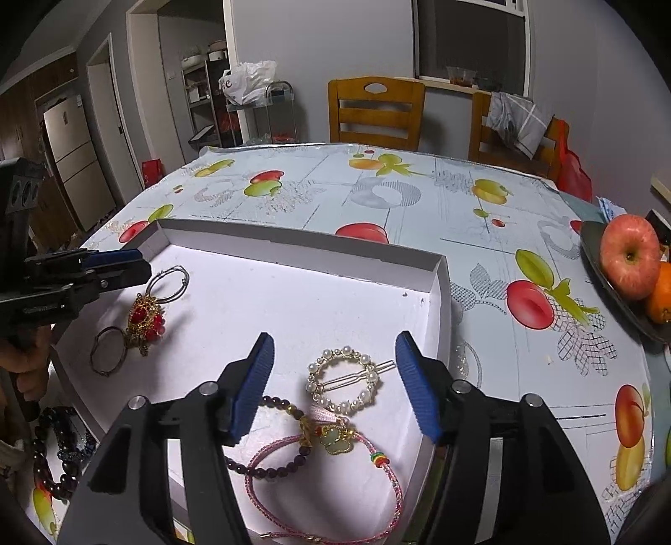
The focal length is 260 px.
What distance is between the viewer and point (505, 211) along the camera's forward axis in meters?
0.274

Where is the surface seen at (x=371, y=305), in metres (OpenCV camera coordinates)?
(0.027, 0.021, 0.179)

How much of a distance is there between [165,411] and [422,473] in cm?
9.6

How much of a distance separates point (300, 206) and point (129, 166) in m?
3.423

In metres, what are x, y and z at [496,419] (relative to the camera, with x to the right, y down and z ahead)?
(0.051, 0.045, 0.060)

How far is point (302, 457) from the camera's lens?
0.344 feet

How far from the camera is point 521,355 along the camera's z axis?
14.0 cm

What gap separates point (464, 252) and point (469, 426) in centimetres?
19.8

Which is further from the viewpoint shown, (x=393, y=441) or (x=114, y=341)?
(x=114, y=341)

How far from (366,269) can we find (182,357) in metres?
0.149

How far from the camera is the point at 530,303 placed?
170mm

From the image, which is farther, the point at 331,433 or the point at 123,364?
the point at 123,364

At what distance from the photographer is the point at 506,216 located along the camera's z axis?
26.3 cm

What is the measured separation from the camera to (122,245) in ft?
0.917

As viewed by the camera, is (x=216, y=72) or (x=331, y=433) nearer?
(x=331, y=433)

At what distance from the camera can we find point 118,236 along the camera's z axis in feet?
0.983

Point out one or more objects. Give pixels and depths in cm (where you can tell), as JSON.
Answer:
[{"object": "table", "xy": [420, 201], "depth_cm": 29.1}, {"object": "shallow white tray", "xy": [301, 251], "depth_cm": 19.9}, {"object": "pearl hair clip", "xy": [343, 383], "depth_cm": 14.0}, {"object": "pink cord bracelet", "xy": [327, 489]}]

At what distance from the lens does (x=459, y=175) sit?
0.350 metres
